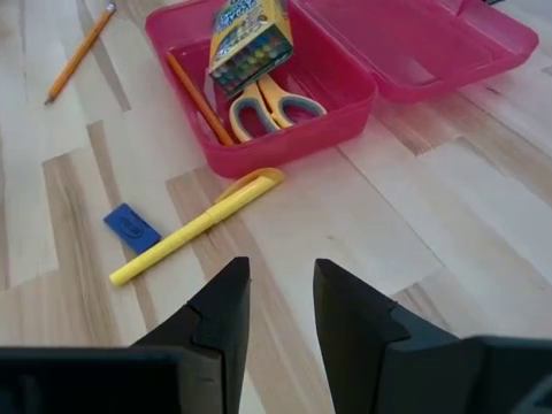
Keeping the gripper fixed, to line up with it the orange pencil at (x=198, y=97) would have to be pushed in this view to the right.
The vertical direction in the image that takes the gripper away from the orange pencil at (x=198, y=97) is down.
To get the yellow-handled scissors at (x=273, y=109) to the position of the orange pencil at (x=198, y=97), move it in camera terms 6.4 centimetres left, 1.8 centimetres up and 2.4 centimetres forward.
